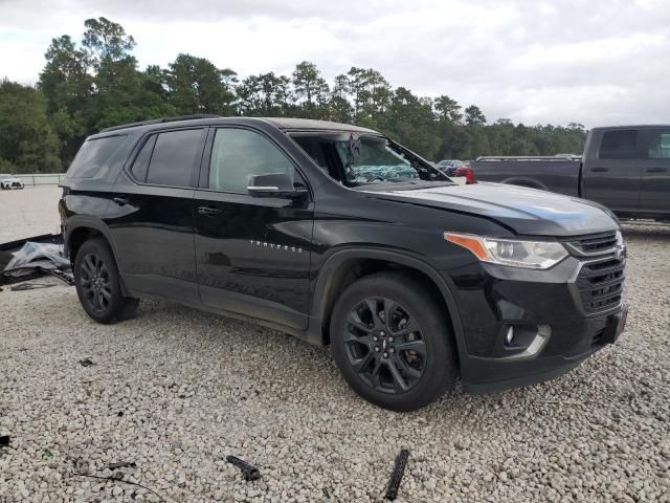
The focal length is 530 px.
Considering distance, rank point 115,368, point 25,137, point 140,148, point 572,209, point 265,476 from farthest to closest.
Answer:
point 25,137 → point 140,148 → point 115,368 → point 572,209 → point 265,476

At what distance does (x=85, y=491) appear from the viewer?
8.29ft

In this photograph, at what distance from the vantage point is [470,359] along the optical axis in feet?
9.40

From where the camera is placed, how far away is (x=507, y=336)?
110 inches

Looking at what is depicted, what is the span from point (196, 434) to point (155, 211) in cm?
201

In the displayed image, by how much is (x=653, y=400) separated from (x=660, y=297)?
2821 millimetres

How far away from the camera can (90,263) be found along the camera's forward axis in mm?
5055

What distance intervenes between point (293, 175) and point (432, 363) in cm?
153

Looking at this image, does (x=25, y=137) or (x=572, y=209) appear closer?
(x=572, y=209)

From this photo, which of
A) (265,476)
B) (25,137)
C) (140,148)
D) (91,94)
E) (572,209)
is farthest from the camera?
(91,94)

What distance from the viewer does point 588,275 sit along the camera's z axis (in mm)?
2900

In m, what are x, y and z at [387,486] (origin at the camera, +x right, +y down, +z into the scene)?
(0.25, 1.13, 2.56)

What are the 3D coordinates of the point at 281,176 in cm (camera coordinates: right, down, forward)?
(-35, -48, 342)

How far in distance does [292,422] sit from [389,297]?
3.10 ft

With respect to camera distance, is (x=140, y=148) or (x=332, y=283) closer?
(x=332, y=283)

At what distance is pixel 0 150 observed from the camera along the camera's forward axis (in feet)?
191

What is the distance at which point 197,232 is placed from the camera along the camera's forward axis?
13.3ft

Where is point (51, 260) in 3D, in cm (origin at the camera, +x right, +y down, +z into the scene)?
(-383, 12, 721)

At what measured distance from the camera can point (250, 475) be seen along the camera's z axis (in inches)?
104

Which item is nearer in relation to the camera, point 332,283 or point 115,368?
point 332,283

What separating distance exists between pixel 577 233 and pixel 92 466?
2832 millimetres

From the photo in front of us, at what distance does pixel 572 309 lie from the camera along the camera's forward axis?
2.81 m

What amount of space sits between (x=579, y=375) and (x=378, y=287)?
1671mm
